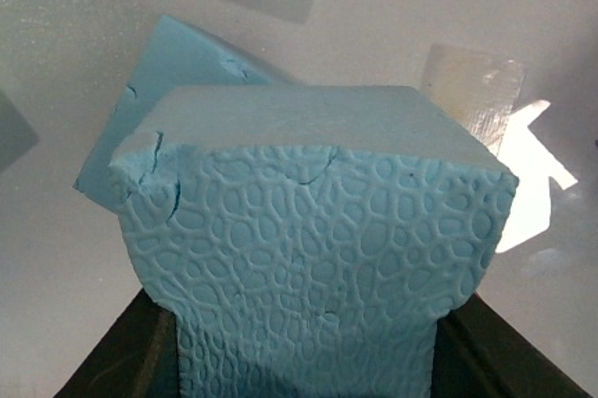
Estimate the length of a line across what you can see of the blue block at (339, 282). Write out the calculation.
Actual span ≈ 4.8 cm
Endpoints: (141, 280), (476, 285)
Span in pixels = √((476 - 141)² + (285 - 280)²) = 335 px
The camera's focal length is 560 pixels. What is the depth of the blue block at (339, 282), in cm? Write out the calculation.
Distance from the camera = focal length × actual span / span in pixels = 560 × 4.8 / 335 = 8.0 cm
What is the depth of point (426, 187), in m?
0.074
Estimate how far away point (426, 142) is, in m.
0.080
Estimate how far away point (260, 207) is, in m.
0.076
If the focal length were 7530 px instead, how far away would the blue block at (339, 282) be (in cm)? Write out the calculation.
Distance from the camera = focal length × actual span / span in pixels = 7530 × 4.8 / 335 = 107.9 cm
